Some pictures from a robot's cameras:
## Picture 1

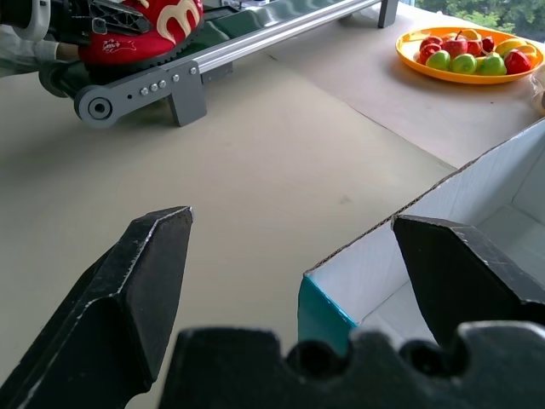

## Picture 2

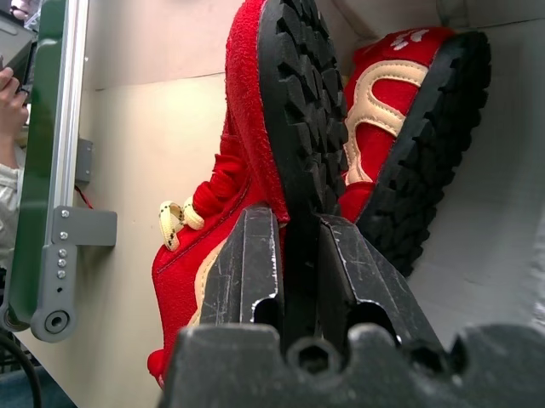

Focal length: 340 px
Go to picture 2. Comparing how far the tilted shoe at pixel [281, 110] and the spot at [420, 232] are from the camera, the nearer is the tilted shoe at pixel [281, 110].
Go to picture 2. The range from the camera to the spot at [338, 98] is 4.8 inches.
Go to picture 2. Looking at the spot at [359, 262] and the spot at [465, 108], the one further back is the spot at [465, 108].
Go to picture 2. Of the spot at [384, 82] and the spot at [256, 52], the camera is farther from the spot at [384, 82].
